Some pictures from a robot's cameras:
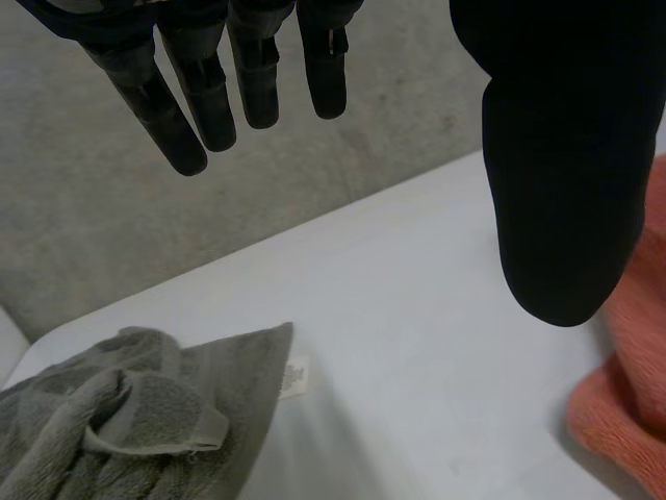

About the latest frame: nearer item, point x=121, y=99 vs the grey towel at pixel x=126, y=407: The grey towel at pixel x=126, y=407
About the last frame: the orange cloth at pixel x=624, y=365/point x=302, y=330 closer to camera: The orange cloth at pixel x=624, y=365
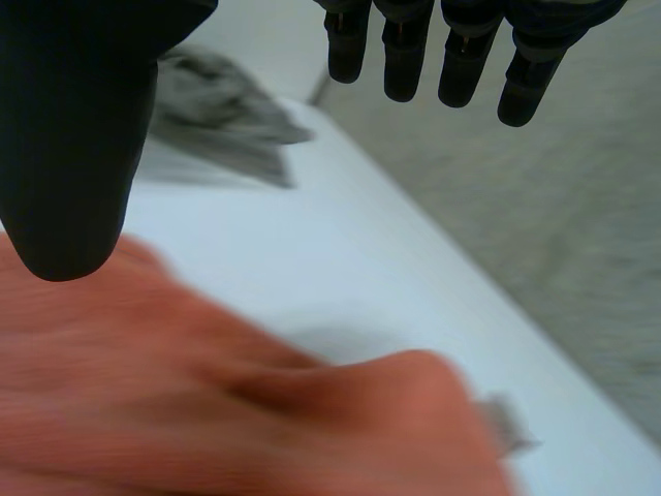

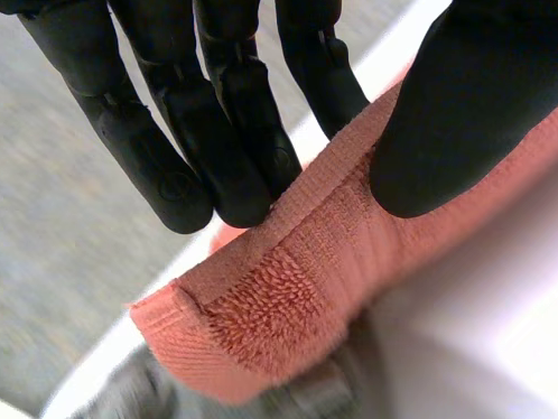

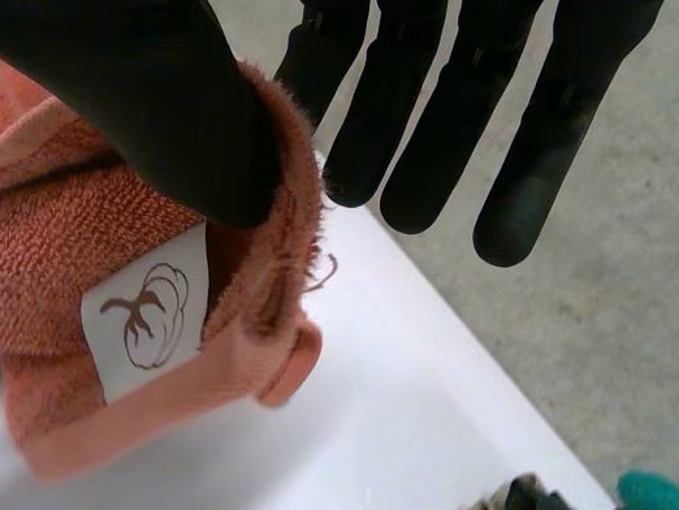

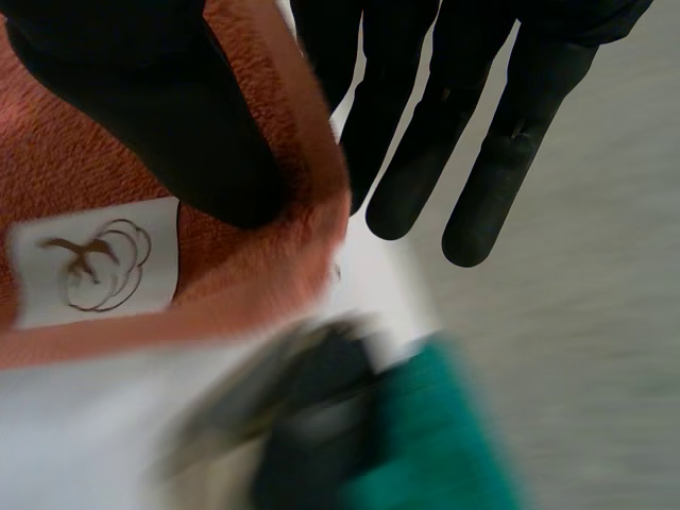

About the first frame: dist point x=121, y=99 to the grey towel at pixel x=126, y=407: 461 millimetres
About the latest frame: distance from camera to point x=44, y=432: 202 millimetres
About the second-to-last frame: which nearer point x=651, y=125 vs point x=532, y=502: Point x=532, y=502
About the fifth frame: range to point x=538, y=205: 553 millimetres
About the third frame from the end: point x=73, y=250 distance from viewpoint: 556 millimetres
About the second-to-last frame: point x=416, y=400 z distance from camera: 436 millimetres
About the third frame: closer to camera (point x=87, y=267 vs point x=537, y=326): Point x=537, y=326
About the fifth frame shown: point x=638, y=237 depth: 499 millimetres
